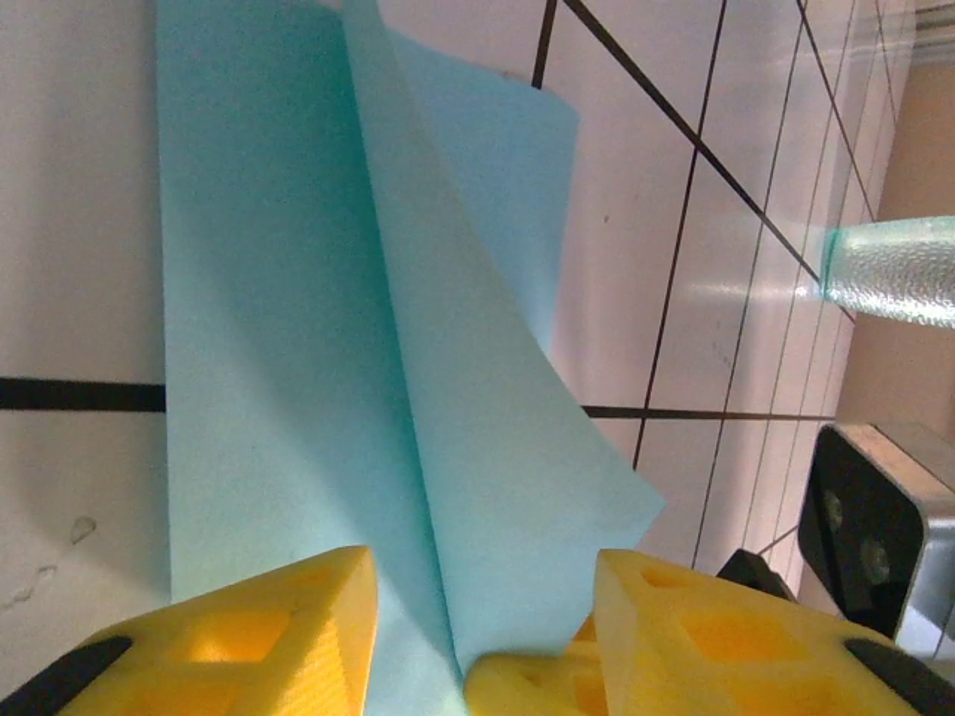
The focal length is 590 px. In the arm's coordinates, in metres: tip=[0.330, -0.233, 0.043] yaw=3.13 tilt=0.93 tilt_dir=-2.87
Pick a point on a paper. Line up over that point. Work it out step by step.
Paper: at (346, 381)
Going straight down, the gripper lands at: (348, 514)
Offset right in the image ≈ 0.001 m
Offset up in the image ≈ 0.027 m
Image right, in the arm's axes = (cos(yaw), sin(yaw)) = (cos(3.13), sin(3.13)) = (-1.000, 0.012)
Image up, in the arm's axes = (-sin(yaw), cos(yaw)) = (-0.012, -1.000)
Move = offset right × image right + offset up × image up = 0.001 × (-1.000, 0.012) + 0.027 × (-0.012, -1.000) = (-0.001, -0.027) m
Target = tip + move = (0.330, -0.233) + (-0.001, -0.027) = (0.329, -0.260) m
Length of the move = √((-0.001)² + (-0.027)²) = 0.027 m
Lined up to begin with (within 0.02 m)? 0.027 ≥ 0.02, so no
